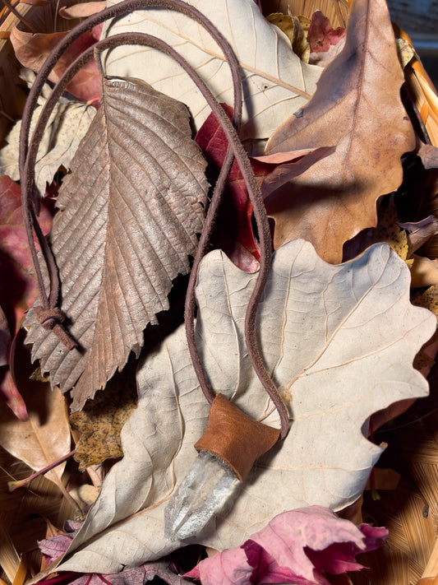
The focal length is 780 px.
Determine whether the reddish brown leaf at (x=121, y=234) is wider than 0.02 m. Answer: yes
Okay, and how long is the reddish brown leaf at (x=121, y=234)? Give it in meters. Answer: about 0.103 m
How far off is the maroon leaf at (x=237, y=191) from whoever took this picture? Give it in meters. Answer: about 0.250 m
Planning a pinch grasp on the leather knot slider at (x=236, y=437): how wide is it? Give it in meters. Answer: about 0.019 m
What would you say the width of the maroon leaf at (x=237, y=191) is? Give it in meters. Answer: about 0.038 m
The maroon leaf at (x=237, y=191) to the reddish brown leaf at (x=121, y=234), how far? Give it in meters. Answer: about 0.040 m
